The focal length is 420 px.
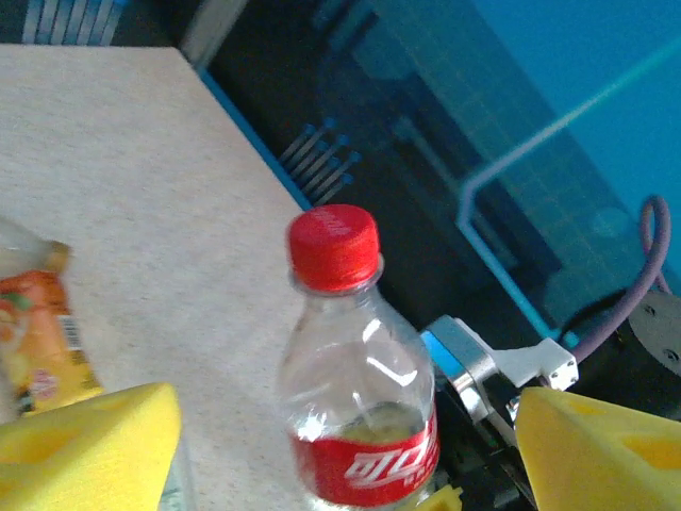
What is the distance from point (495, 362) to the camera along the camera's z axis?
0.19 m

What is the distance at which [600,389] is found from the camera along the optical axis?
219mm

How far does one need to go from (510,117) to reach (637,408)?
46.6cm

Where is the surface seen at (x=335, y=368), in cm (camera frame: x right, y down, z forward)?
(-0.2, 4.2, 15.4)

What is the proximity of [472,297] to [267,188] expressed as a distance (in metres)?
0.40

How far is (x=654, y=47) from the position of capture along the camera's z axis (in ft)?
1.57

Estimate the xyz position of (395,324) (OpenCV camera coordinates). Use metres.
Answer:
(0.021, 0.027, 0.162)

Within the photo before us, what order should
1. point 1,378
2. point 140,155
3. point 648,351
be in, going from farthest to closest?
point 140,155 → point 1,378 → point 648,351

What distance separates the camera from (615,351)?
0.21 meters

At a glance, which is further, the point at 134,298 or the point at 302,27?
the point at 302,27

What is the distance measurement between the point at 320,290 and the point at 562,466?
0.276ft

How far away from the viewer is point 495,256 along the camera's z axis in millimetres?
665

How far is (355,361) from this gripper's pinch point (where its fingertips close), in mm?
61

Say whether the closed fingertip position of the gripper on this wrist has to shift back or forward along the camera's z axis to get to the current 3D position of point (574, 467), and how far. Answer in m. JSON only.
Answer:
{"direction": "back", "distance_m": 0.022}

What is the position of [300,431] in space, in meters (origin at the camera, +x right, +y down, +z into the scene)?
(-0.016, 0.071, 0.165)

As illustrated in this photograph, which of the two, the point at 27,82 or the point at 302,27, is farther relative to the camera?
the point at 302,27

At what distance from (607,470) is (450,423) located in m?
0.18

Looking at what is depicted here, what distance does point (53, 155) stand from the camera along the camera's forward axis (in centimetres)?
49.1

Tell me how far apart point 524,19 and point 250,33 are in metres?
0.44

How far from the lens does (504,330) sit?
0.71 meters

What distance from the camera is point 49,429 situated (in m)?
0.07

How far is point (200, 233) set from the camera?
22.76 inches

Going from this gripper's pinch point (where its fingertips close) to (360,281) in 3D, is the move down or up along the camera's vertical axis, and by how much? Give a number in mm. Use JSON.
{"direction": "up", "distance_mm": 25}

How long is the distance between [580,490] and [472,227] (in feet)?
2.05

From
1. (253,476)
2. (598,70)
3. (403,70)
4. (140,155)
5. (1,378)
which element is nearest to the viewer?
(1,378)

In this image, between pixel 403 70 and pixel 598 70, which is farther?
pixel 403 70

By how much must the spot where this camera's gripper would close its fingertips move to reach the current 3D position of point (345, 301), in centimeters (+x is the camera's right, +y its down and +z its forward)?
(0.0, -1.8, 5.2)
